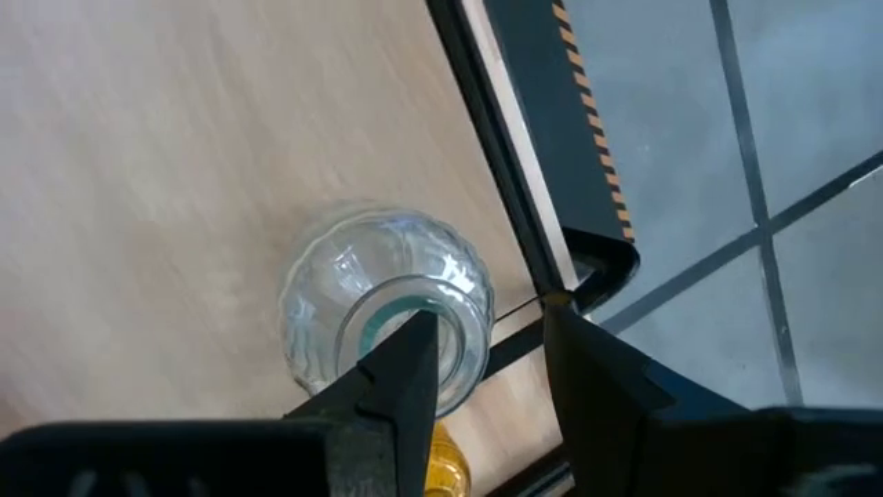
Question: Is the separation between the yellow vase and the tool tip below 11 centimetres? Yes or no?
Answer: No.

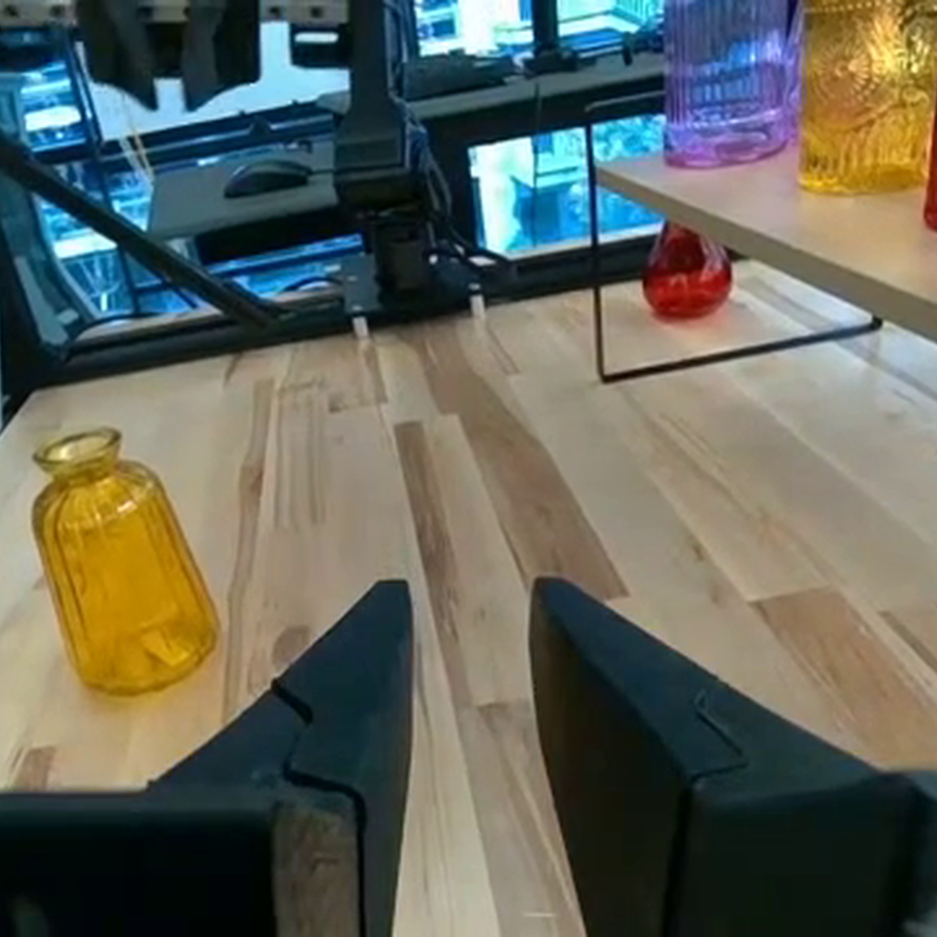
Question: Is the separation between the yellow vase seen at (891, 79) and the tool tip below 71 centimetres? Yes or no?
Answer: Yes.

